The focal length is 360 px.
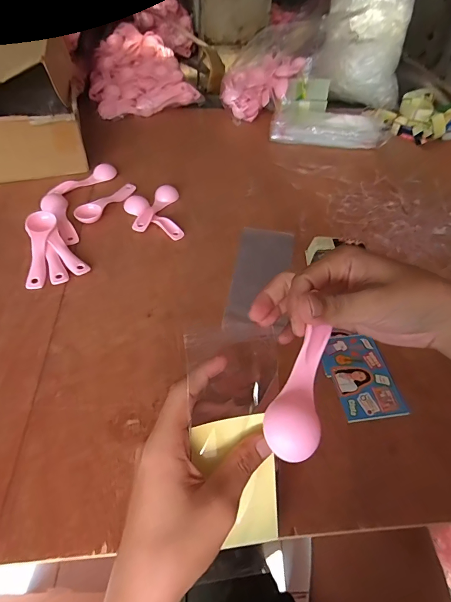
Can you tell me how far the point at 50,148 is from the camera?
0.549 metres

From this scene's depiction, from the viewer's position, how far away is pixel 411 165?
2.164 ft

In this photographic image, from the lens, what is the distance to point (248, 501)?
0.254 meters

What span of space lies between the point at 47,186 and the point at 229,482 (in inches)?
20.65

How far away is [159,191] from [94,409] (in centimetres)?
35.0

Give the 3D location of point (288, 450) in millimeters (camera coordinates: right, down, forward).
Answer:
(36, 84, 205)

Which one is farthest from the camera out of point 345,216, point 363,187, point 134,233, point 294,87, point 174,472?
point 294,87

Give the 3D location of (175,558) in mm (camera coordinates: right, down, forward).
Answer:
(-27, 141, 199)

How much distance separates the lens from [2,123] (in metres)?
0.511

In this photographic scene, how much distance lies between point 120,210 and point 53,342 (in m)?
0.230

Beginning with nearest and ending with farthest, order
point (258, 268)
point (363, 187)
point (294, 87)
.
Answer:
point (258, 268)
point (363, 187)
point (294, 87)

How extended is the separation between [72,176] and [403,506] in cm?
61.1

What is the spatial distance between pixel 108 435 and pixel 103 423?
13mm

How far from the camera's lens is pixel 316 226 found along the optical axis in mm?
522

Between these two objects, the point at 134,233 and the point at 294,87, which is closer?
the point at 134,233

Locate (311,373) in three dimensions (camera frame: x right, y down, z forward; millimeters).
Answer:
(54, 45, 227)

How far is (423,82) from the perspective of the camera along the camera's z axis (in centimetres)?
104.3

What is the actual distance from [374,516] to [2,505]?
0.281 meters

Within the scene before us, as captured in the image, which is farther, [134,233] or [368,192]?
[368,192]

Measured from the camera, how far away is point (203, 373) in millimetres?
243

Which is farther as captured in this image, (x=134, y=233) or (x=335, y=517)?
(x=134, y=233)

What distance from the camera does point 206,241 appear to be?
19.05 inches

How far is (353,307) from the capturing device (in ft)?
0.751
